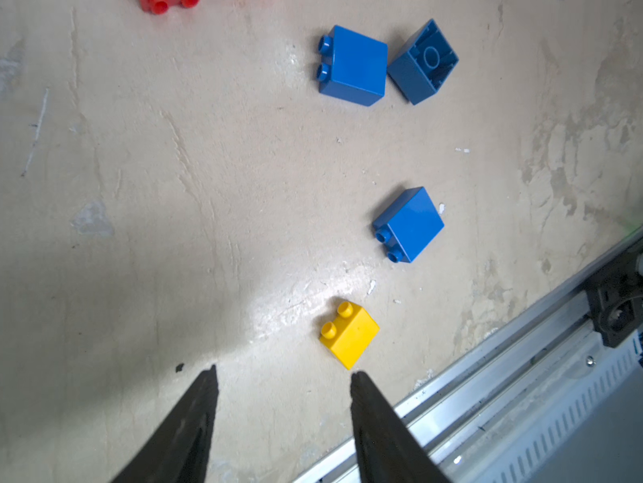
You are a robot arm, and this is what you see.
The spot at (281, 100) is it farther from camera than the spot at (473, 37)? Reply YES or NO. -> NO
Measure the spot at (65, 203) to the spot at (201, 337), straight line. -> 3.6in
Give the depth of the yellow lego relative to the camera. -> 6.6in
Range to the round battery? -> round battery not visible
